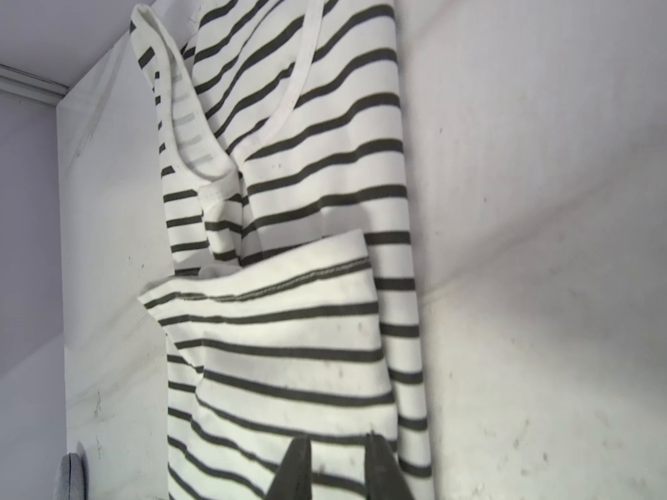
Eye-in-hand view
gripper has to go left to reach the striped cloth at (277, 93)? Yes.
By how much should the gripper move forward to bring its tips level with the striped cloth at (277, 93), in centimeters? 15.4 cm.
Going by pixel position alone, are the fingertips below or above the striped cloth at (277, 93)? Below.
